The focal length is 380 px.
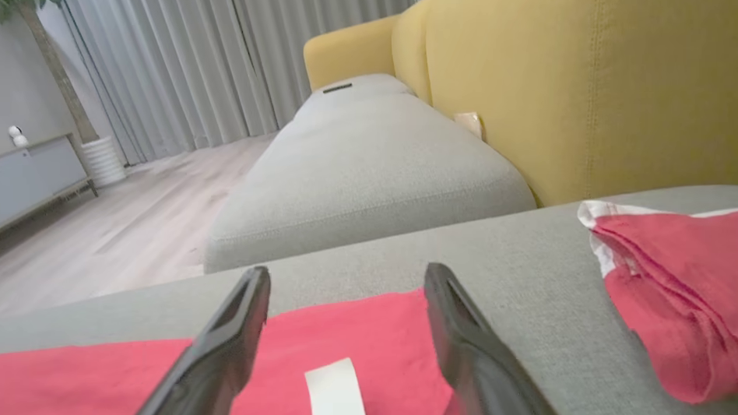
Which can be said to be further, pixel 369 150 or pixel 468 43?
pixel 468 43

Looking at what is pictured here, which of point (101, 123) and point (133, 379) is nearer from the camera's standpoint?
point (133, 379)

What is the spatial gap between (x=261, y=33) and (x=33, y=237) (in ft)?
7.84

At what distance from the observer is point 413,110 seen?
1104 mm

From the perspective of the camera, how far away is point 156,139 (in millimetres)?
3715

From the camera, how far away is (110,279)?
1.36m

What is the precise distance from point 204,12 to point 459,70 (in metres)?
3.12

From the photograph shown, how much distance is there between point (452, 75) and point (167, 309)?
3.315 ft

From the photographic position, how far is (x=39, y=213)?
2.63 metres

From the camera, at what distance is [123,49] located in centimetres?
342.4

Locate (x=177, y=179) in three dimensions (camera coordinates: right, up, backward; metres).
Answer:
(-1.376, 0.204, -2.705)

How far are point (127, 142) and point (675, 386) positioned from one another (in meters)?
4.42

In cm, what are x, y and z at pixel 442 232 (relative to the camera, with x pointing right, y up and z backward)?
(7.5, -2.6, -39.8)

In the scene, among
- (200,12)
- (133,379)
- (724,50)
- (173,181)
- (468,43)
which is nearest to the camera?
(133,379)

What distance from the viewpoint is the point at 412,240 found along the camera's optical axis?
1.300 ft

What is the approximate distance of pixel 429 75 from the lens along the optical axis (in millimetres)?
1514

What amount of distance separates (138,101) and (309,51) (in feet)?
6.39

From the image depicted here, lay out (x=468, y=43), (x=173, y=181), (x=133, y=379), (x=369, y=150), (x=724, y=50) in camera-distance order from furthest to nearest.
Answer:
(x=173, y=181) > (x=468, y=43) > (x=369, y=150) > (x=724, y=50) > (x=133, y=379)

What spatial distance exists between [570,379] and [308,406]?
0.450ft

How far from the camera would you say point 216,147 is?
3714 mm

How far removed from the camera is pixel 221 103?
3631 mm

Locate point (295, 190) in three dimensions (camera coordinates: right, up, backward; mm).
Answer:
(-129, 29, -669)

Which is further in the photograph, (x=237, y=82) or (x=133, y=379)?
(x=237, y=82)
